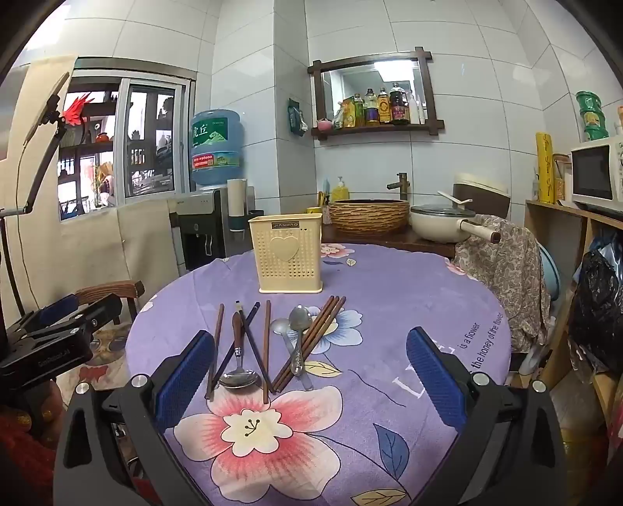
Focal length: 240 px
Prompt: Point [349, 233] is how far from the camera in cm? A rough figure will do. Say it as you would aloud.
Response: One hundred five centimetres.

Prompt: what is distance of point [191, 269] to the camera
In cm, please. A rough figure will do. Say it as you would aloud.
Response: One hundred twenty centimetres.

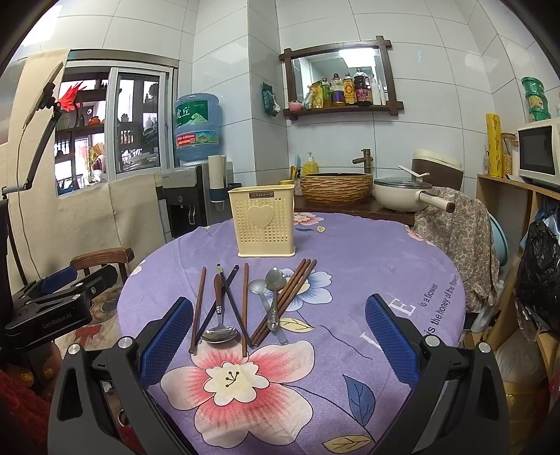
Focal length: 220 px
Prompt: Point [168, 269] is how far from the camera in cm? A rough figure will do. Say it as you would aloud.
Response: Forty-five centimetres.

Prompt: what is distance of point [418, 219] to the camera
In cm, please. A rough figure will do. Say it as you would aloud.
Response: Seventy-six centimetres.

